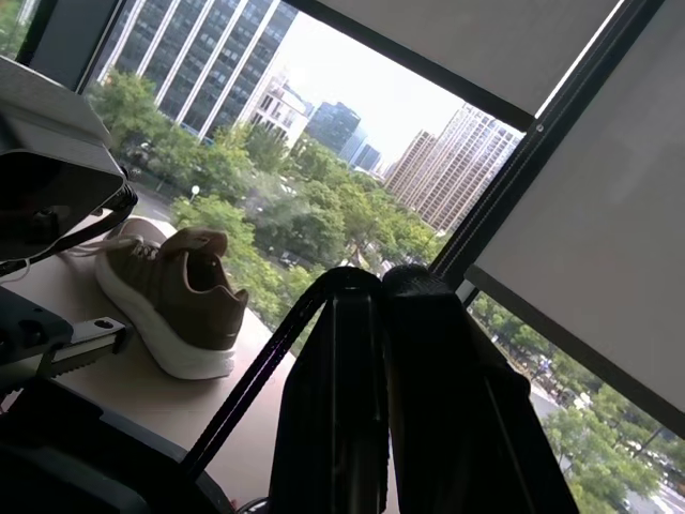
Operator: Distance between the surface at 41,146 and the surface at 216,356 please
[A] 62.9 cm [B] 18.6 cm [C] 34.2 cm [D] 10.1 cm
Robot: C
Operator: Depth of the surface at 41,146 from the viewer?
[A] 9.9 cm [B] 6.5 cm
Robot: A
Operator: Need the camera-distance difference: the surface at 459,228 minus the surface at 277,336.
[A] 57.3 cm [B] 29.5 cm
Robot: A
